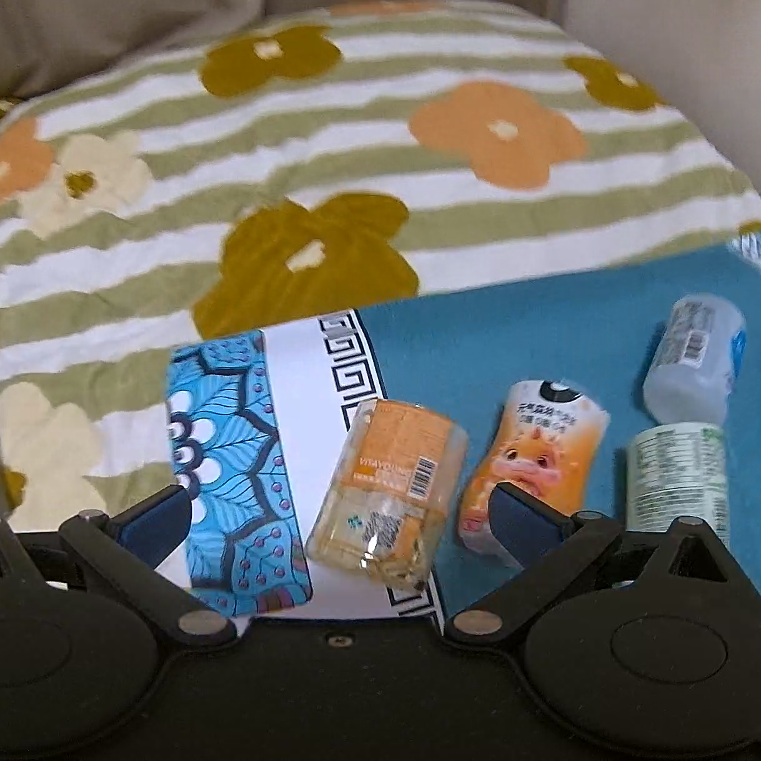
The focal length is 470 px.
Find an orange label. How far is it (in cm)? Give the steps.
Location: (403, 446)
Opposite edges: (363, 438), (438, 465)
Apparent size = sqrt((438 - 363)^2 + (465 - 438)^2) = 80 px
Physical size: about 3.5 cm
Depth = focal length * physical size / apparent size = 470 * 3.5 / 80 = 20.6 cm
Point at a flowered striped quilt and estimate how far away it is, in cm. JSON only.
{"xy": [365, 153], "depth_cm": 60.7}
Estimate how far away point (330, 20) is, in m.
0.76
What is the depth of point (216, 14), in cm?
77.5
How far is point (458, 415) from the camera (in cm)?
26.2
